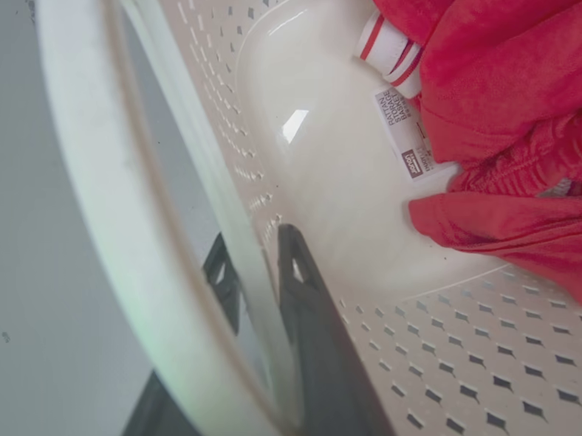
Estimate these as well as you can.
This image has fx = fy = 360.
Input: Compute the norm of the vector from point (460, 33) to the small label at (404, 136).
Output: 7.1 cm
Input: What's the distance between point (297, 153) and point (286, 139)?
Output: 1.2 cm
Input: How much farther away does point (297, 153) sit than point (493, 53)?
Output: 6.8 cm
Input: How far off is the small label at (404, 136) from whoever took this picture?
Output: 24.7 cm
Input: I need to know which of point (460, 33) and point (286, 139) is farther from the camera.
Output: point (286, 139)
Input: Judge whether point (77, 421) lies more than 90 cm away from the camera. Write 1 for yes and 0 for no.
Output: 0
